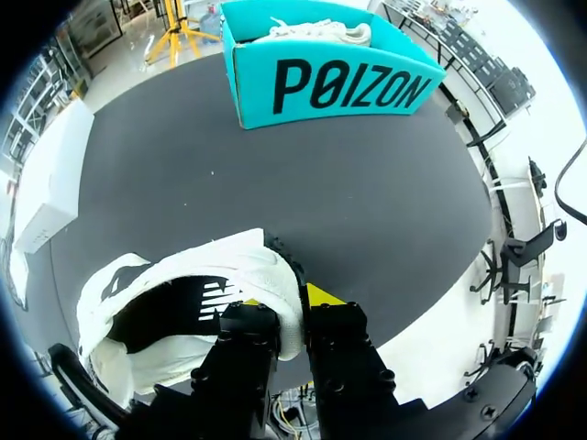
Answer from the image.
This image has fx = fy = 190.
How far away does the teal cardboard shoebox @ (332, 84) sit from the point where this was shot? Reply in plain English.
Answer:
I'd say 237 millimetres.
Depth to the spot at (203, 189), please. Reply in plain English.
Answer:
The depth is 258 millimetres.
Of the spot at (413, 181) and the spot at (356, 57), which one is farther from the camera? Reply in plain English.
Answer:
Probably the spot at (413, 181).
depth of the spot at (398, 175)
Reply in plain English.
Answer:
It's 315 millimetres away.
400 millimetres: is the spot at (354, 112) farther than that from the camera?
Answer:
Nope.
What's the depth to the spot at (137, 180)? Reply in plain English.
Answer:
The camera is 243 millimetres from the spot at (137, 180).
